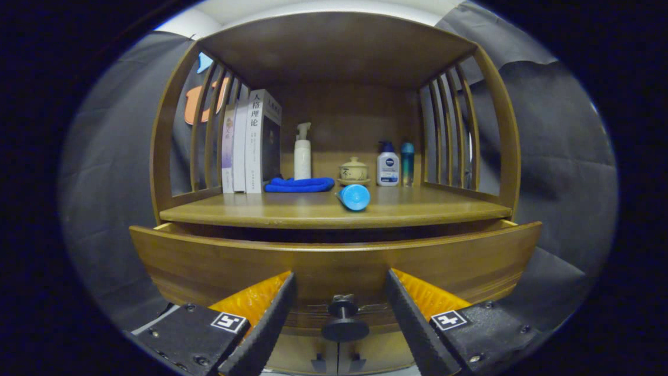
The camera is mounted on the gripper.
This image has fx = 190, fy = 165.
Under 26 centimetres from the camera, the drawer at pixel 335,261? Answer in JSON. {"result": true}
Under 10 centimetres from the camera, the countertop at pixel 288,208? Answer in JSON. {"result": false}
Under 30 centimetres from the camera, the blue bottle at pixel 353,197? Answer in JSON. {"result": true}
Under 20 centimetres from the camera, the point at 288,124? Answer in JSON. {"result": false}
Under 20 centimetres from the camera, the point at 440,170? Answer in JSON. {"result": false}
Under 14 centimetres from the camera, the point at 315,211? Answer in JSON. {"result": false}
